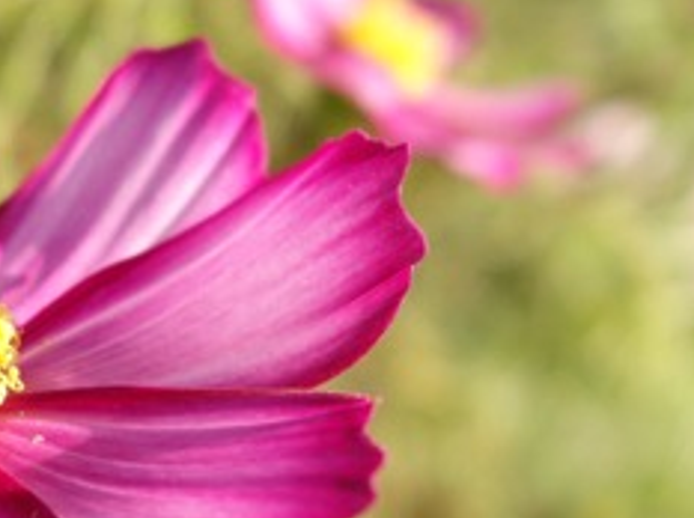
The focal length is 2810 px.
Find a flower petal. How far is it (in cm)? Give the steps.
Position in the image: (245, 287)
Opposite edges: (25, 379), (409, 218)
Size in the image = √((409 - 25)² + (379 - 218)²) = 416 px
True size ≈ 3.1 cm
Distance from the camera = focal length × true size / size in the image = 2810 × 3.1 / 416 = 20.9 cm
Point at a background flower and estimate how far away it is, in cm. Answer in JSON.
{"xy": [388, 46], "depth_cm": 35.9}
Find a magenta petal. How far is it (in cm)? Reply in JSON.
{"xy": [189, 486], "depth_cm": 20.0}
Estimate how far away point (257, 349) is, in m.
0.21
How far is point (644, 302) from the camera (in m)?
0.48
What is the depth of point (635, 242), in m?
0.48
